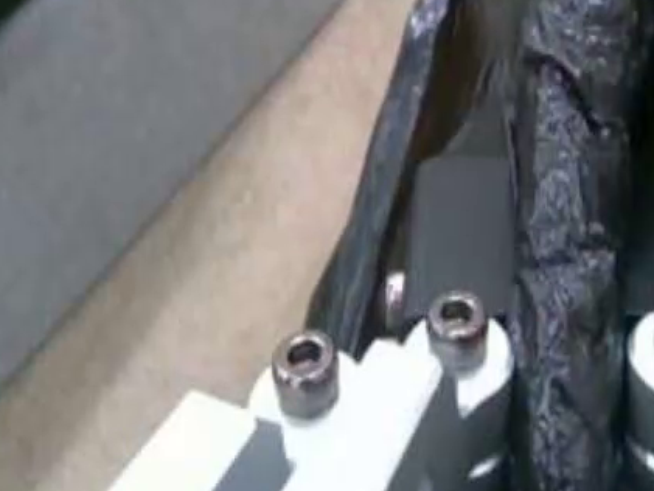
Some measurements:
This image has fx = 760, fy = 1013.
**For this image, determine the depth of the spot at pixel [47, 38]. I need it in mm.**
Approx. 543 millimeters

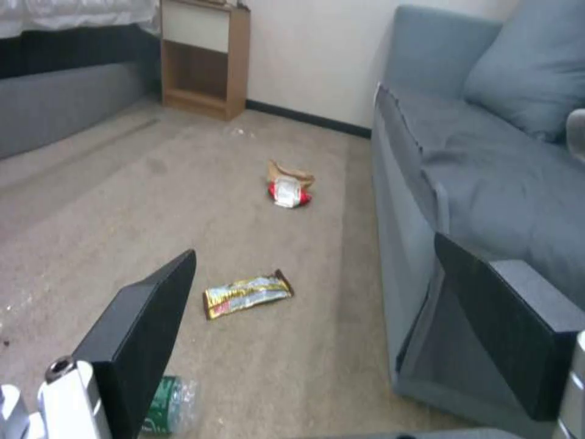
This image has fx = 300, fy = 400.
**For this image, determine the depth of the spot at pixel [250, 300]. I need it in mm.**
Approx. 670 millimeters

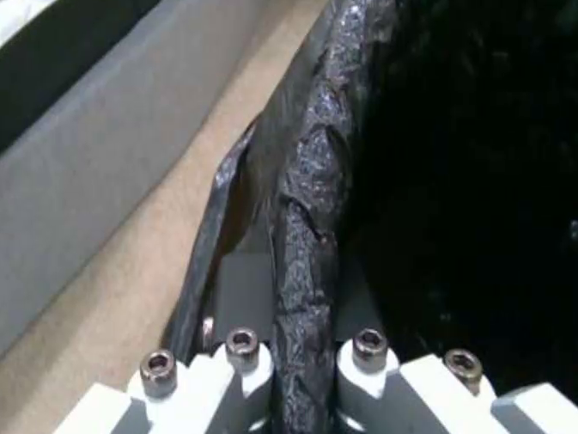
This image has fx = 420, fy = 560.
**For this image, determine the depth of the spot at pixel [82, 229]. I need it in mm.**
Approx. 579 millimeters

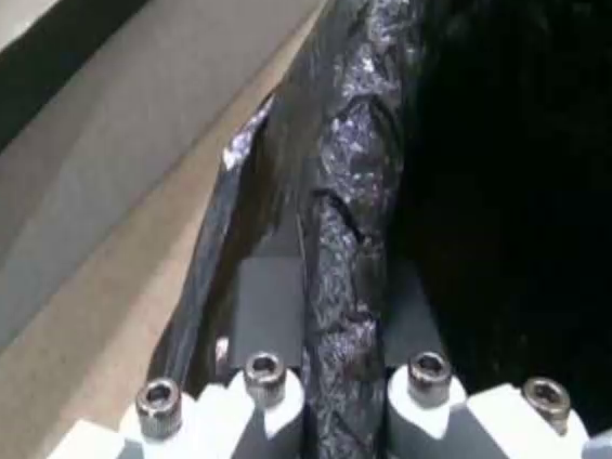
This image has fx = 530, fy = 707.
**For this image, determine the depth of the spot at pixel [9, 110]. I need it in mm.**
Approx. 456 millimeters

